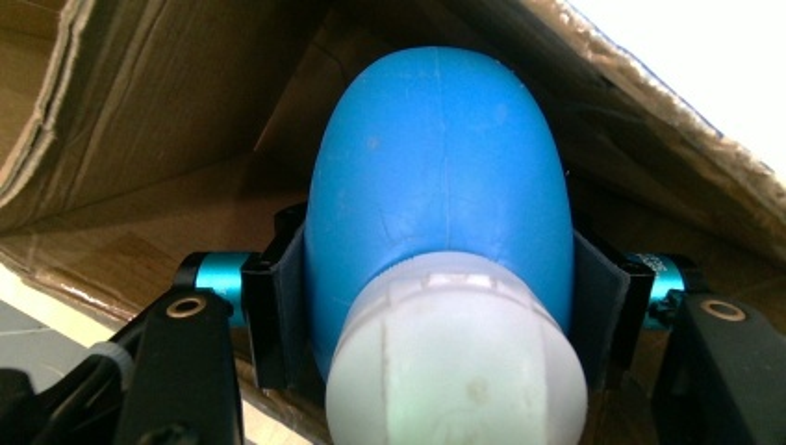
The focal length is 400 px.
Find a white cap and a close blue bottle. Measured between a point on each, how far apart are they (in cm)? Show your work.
White cap: pixel (456, 366), depth: about 5.4 cm
Close blue bottle: pixel (440, 236), depth: about 7.8 cm
Offset in the image plane: about 1.7 cm
Depth offset = 7.8 - 5.4 = 2.4 cm
Straight-line distance = sqrt(offset in the image plane^2 + depth offset^2) = sqrt(1.7^2 + 2.4^2) = 2.9 cm
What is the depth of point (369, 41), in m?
0.226
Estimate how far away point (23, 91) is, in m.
0.135
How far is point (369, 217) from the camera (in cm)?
8.3
